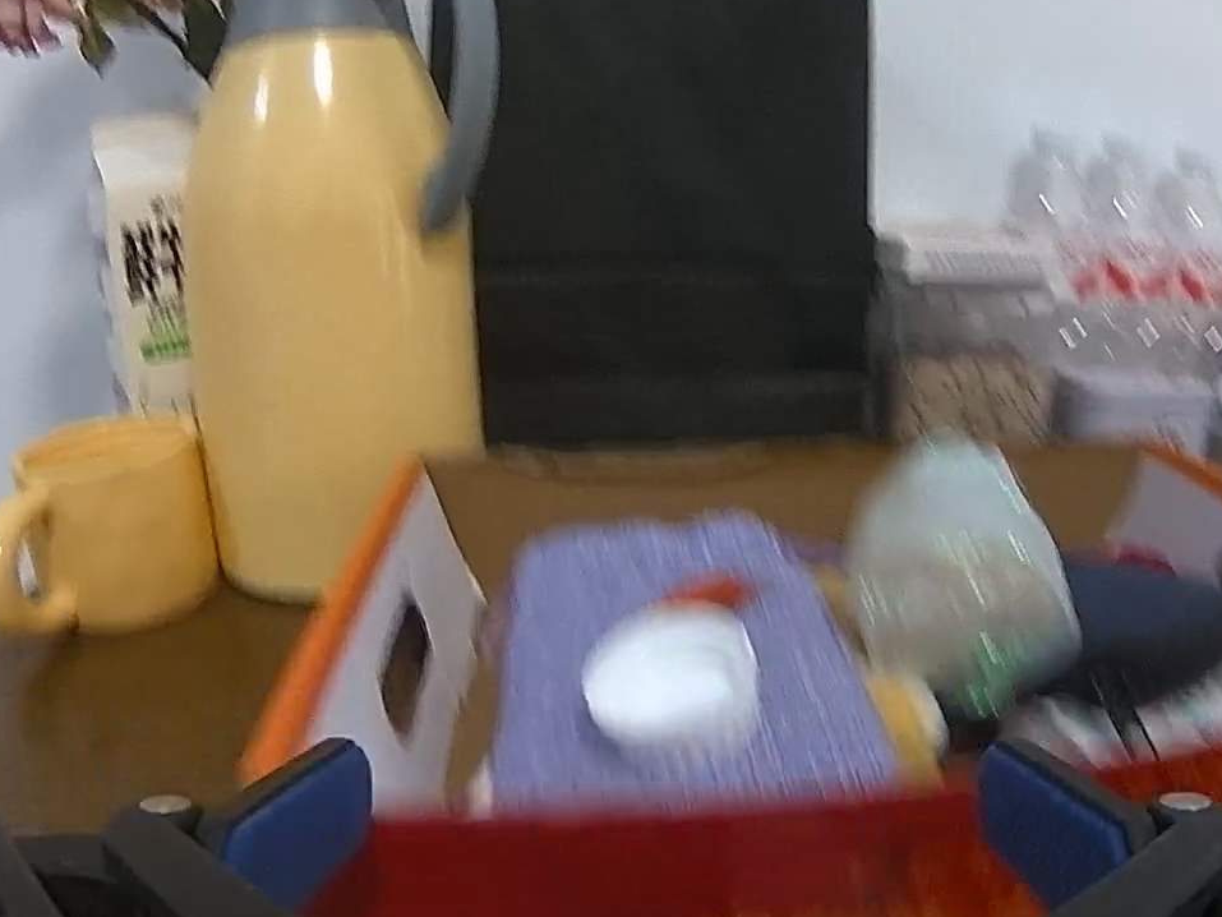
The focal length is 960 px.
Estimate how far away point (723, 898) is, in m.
0.178
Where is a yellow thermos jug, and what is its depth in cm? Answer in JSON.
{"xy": [331, 305], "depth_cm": 37.1}
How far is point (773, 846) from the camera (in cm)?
17.4
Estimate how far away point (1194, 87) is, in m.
0.611
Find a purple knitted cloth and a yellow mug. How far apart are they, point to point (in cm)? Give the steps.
Purple knitted cloth: pixel (820, 738), depth ≈ 21.3 cm
Yellow mug: pixel (110, 514), depth ≈ 36.1 cm
Gap across the image ≈ 28.2 cm
Depth gap = 36.1 - 21.3 = 14.8 cm
Total distance = sqrt(gap across the image^2 + depth gap^2) = sqrt(28.2^2 + 14.8^2) = 31.8 cm
